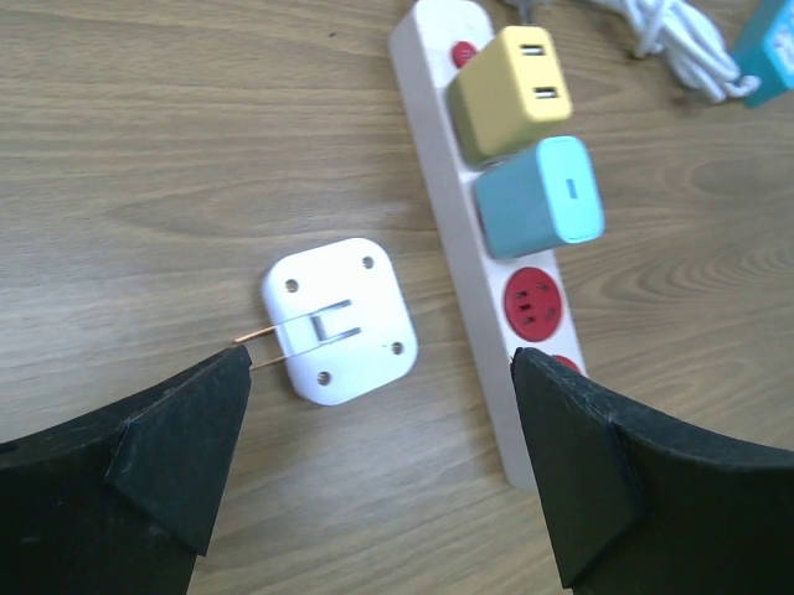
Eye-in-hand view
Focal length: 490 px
> Suppose a tracker confused the two and placed the white plug at the teal adapter seen at (541, 196)'s location. In the image, is its error toward the left or right? Answer in JSON.
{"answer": "right"}
> Trimming a strip off just one side edge, which side, right or left, would you crop to cut out the white plug but keep the teal adapter seen at (541, 196)? Answer in JSON.
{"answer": "left"}
> Turn the image upside down: which of the yellow adapter seen at (511, 89) or the teal adapter seen at (541, 196) would now appear lower? Answer in JSON.
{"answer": "the yellow adapter"}
> If a gradient fades the image to black at its bottom edge, which of the teal adapter seen at (541, 196) or the yellow adapter seen at (511, 89) would be dimmed more? Answer in JSON.
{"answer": "the teal adapter"}
